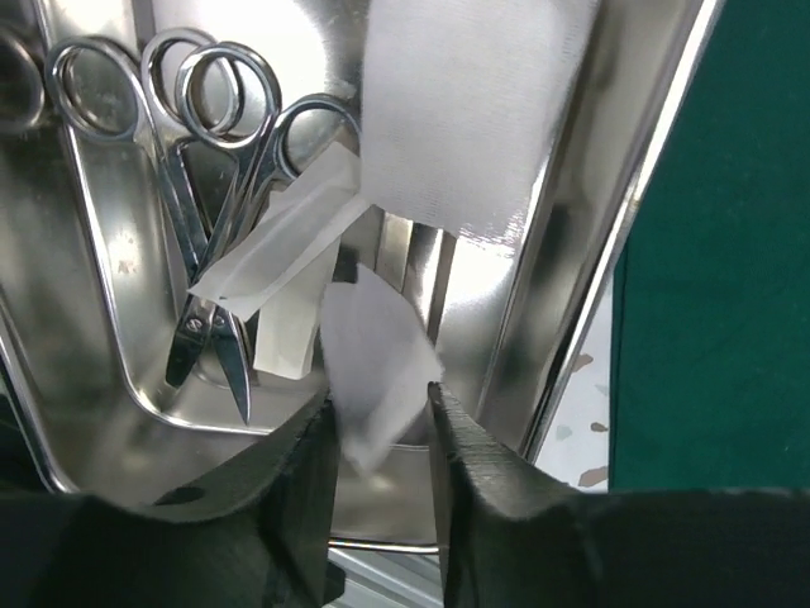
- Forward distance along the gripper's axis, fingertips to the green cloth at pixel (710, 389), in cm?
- Approx. 2.7 cm.
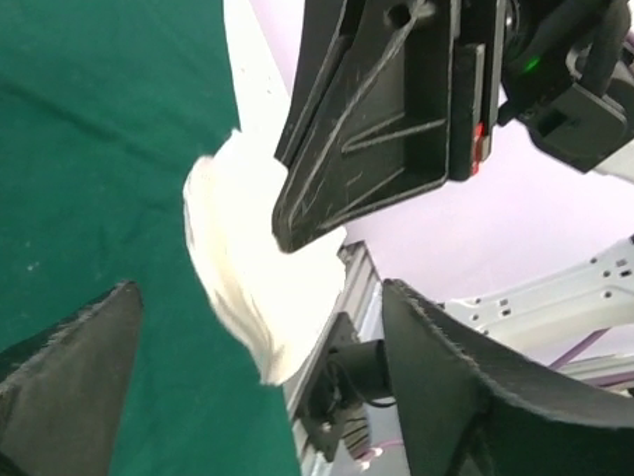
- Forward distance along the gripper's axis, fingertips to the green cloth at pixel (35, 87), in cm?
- Approx. 21.0 cm.
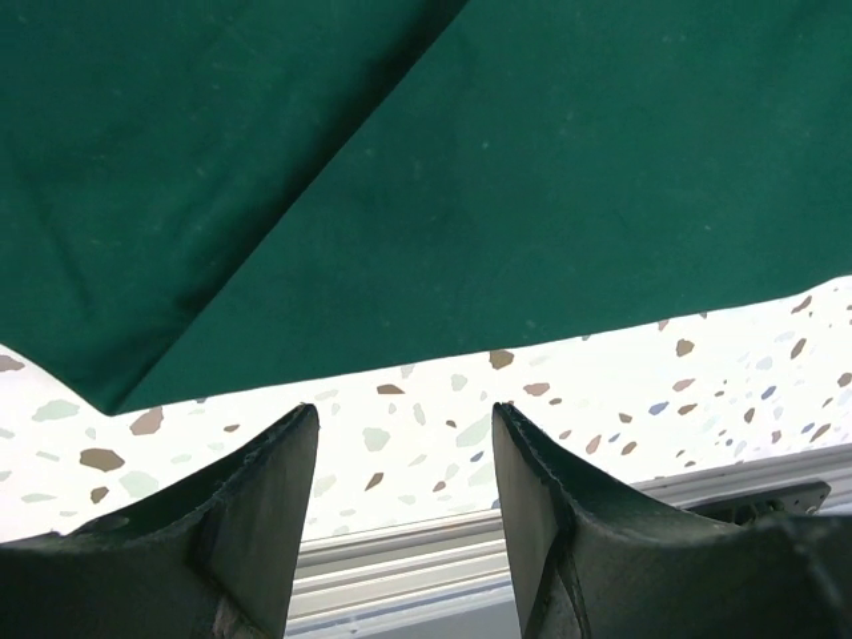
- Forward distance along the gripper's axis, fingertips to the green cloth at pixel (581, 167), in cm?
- Approx. 16.6 cm.
